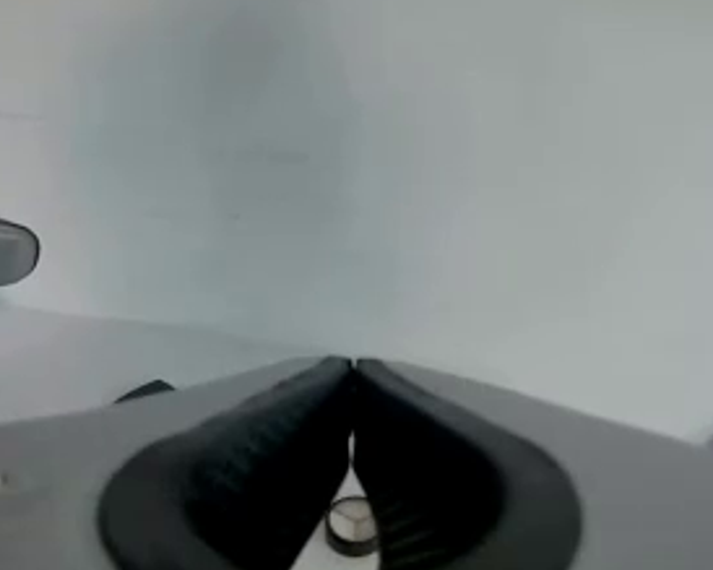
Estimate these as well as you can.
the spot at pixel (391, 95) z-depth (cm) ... 48.1
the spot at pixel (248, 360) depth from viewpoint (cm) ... 54.9
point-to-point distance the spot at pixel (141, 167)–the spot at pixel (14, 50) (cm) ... 28.8
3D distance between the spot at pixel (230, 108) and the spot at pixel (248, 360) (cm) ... 34.6
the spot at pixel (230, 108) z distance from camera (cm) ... 47.1
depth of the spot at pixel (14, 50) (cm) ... 40.4
